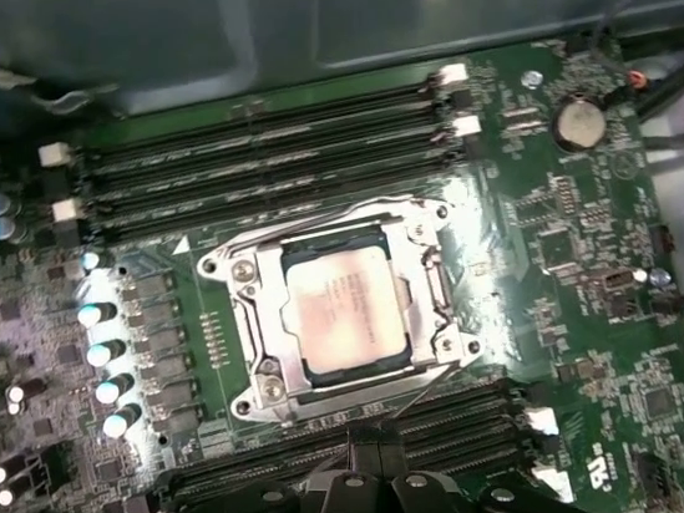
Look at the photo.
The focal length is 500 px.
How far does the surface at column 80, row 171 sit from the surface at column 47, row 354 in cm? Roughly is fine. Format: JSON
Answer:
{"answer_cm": 7}
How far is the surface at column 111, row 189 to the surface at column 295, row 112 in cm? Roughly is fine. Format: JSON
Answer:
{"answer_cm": 8}
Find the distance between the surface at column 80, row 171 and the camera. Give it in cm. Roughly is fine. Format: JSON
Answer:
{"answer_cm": 18}
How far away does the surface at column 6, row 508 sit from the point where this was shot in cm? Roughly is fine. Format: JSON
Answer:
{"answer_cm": 18}
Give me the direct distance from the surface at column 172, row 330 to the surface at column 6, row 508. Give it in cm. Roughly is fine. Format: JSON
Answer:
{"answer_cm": 9}
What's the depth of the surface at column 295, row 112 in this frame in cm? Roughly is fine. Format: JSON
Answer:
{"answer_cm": 19}
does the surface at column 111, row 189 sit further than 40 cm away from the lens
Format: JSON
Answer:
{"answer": false}
